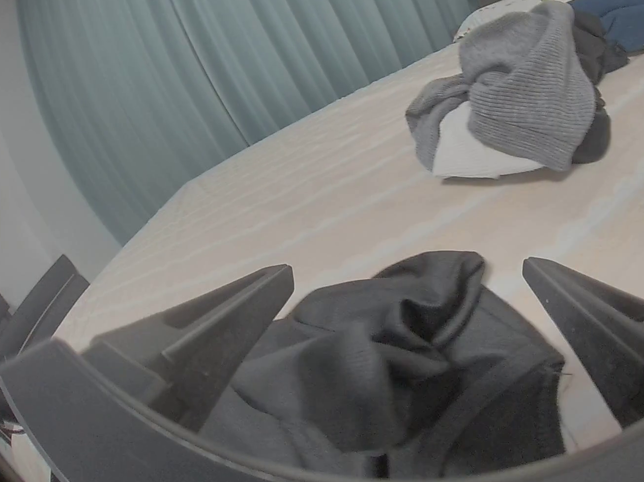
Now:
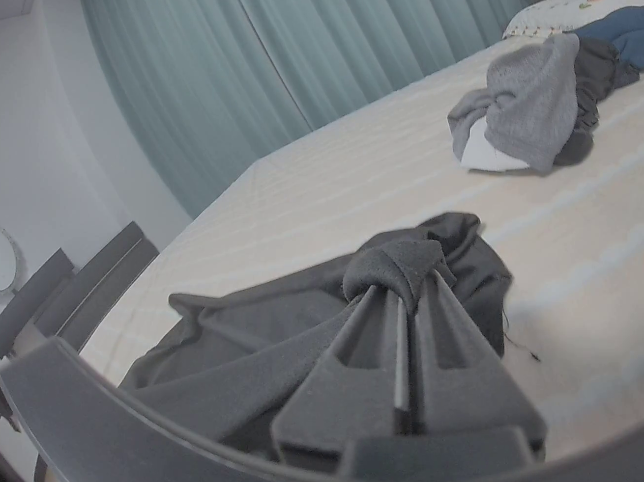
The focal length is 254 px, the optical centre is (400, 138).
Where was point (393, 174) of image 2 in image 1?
[337, 192]
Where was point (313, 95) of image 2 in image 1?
[250, 107]
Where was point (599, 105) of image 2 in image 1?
[599, 88]
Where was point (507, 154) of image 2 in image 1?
[504, 151]
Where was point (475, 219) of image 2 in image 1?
[477, 261]
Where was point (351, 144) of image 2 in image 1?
[287, 158]
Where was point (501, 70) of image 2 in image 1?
[479, 45]
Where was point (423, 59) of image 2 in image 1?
[369, 66]
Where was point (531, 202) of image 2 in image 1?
[555, 220]
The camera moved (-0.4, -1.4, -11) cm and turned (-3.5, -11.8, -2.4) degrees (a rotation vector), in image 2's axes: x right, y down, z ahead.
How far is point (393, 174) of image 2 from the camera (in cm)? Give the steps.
Same point in image 1: (337, 192)
Lens distortion: small
Corrected for the turn = (337, 192) rotated by (3.5, 11.8, 2.4) degrees = (389, 173)
Disparity in x = 389 - 393 = -4 px, too small to triangulate
Depth ≈ 43.6 cm
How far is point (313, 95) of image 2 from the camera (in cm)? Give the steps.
Same point in image 1: (250, 107)
Lens distortion: too large to triangulate
Depth ≈ 152.5 cm
